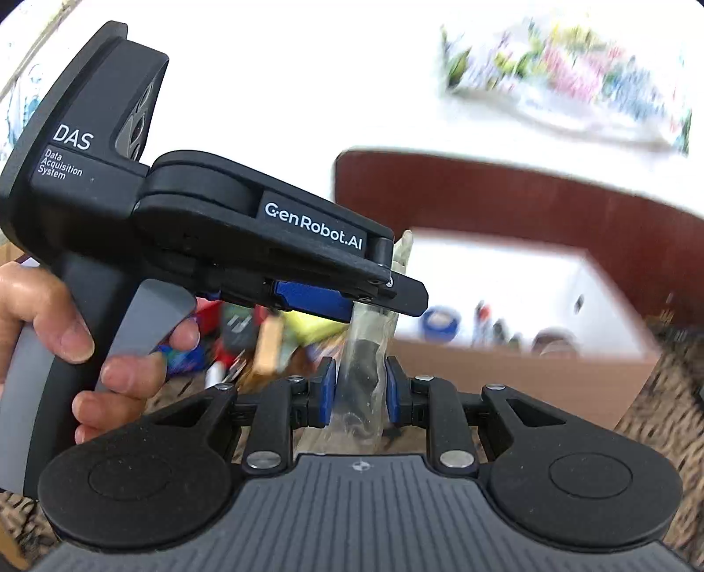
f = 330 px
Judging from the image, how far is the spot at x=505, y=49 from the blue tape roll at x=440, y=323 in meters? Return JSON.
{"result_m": 0.407}

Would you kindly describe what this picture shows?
A hand holds a black GenRobot.AI data acquisition device while gripper jaws in the foreground pinch a clear, flexible item, with an open brown box and assorted small objects behind on a patterned surface.

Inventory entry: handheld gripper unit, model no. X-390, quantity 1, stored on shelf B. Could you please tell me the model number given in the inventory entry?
X-390

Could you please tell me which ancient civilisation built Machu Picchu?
The Inca

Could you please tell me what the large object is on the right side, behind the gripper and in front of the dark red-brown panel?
An open box

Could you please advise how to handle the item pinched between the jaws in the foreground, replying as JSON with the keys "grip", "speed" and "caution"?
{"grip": "gentle but secure", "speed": "slow", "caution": "It looks thin and flexible, so avoid crushing, tearing or snagging it"}

